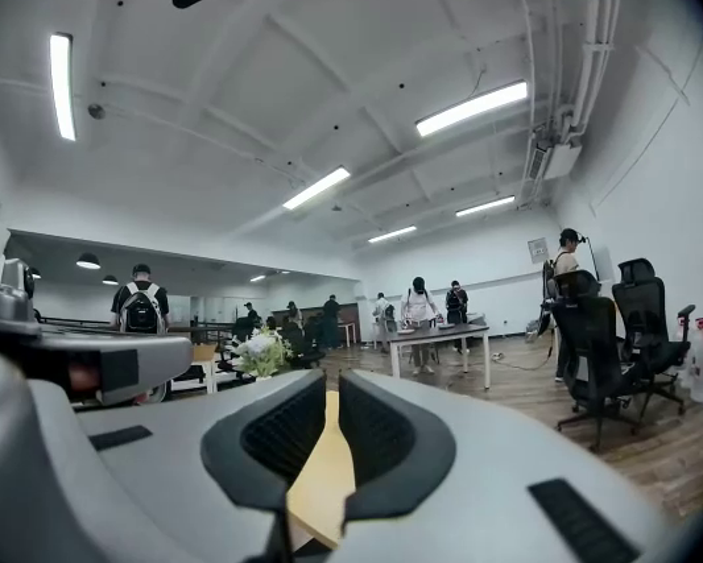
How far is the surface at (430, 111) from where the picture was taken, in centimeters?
approximately 222.4 centimeters
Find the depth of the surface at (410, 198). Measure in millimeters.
approximately 4348 millimeters
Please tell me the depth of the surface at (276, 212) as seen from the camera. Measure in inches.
approximately 164.6 inches
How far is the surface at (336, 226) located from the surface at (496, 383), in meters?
approximately 4.897 meters
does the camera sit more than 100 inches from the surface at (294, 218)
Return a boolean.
true
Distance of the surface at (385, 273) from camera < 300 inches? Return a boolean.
true
